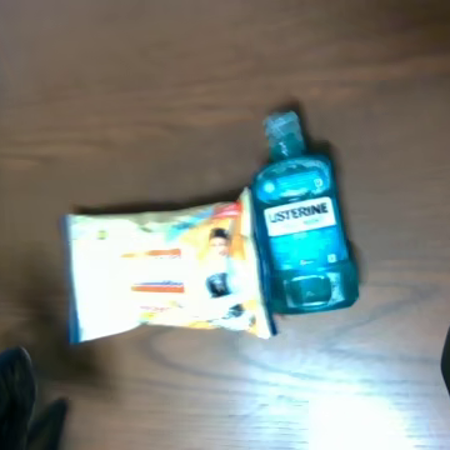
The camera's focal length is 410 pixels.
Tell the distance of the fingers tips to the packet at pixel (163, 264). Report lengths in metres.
0.282

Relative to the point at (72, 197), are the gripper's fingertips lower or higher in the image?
lower

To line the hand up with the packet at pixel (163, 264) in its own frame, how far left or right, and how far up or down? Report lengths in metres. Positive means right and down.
(-0.058, 0.117)

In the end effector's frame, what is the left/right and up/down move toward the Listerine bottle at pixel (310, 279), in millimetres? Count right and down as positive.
(70, 113)

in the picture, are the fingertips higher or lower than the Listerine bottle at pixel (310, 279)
lower

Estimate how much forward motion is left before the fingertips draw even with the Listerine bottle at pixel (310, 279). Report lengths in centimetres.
21.8

